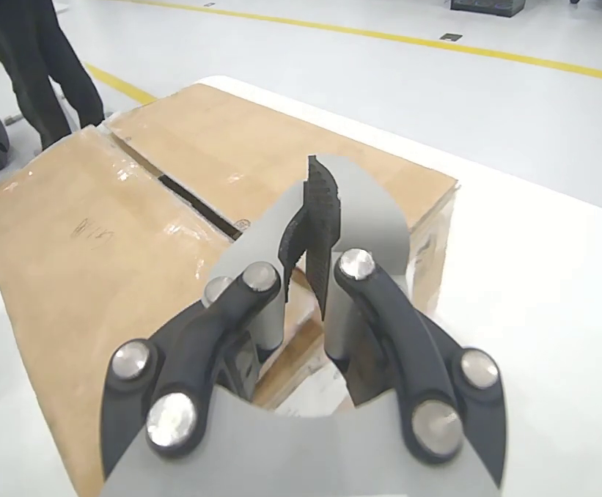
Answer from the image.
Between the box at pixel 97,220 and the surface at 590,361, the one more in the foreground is the box at pixel 97,220.
